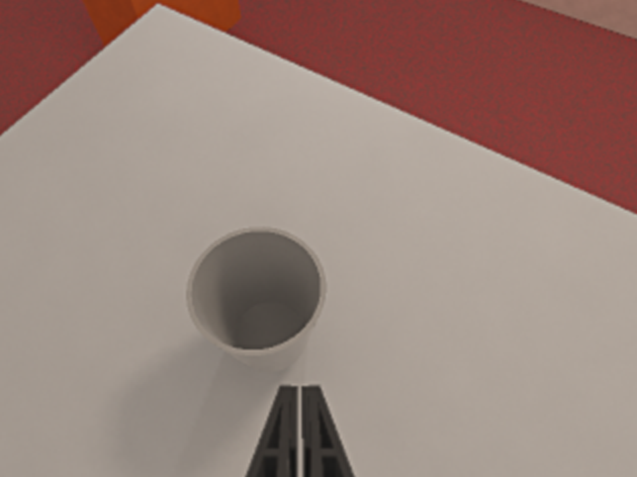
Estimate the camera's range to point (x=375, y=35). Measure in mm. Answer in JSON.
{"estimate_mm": 1902}

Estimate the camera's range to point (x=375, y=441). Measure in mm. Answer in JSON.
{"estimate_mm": 285}

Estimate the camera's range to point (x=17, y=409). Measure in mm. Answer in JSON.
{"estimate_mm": 291}

